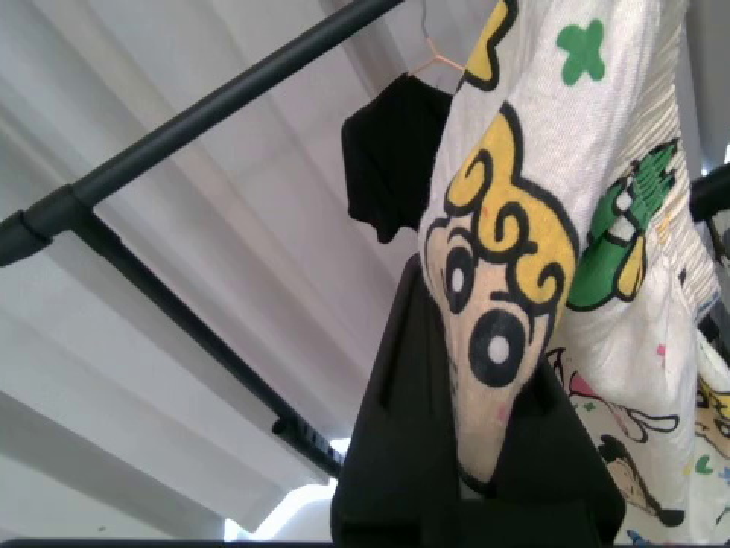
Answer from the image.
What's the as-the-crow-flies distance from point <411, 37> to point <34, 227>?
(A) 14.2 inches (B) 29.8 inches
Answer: (B) 29.8 inches
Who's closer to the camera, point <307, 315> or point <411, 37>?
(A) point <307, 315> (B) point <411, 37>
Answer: (B) point <411, 37>
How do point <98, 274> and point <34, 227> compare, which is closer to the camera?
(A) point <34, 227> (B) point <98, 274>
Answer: (A) point <34, 227>
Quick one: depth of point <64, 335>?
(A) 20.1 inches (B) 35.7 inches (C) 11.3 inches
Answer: (B) 35.7 inches
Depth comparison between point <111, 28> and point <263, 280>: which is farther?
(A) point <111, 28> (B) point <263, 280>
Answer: (B) point <263, 280>
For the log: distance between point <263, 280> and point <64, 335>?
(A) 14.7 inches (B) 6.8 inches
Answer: (A) 14.7 inches
